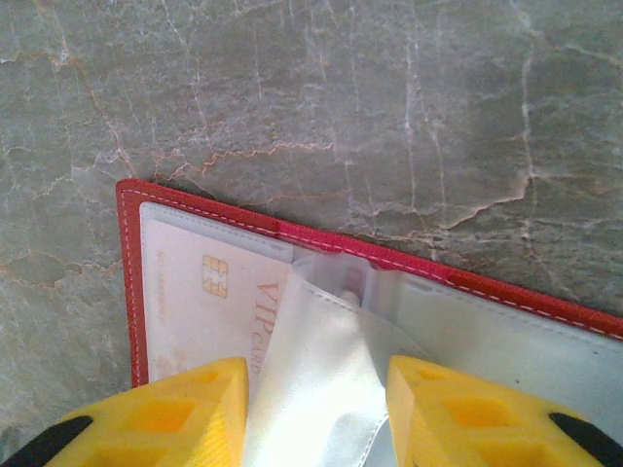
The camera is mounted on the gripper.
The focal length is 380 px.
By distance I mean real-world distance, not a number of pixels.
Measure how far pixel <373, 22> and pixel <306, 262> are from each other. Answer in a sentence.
The vector from pixel <373, 22> to pixel <306, 262> has a length of 2.2 in.
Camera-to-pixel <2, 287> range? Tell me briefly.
Pixel <2, 287> is at a depth of 7.6 in.
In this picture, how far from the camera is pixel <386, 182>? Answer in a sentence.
In this image, the depth of pixel <386, 182> is roughly 3.3 in.
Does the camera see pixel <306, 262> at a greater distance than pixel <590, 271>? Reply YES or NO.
YES
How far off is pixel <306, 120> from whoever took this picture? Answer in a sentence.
From where the picture was taken, pixel <306, 120> is about 3.5 in away.
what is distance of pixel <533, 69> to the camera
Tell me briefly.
The depth of pixel <533, 69> is 2.6 in.
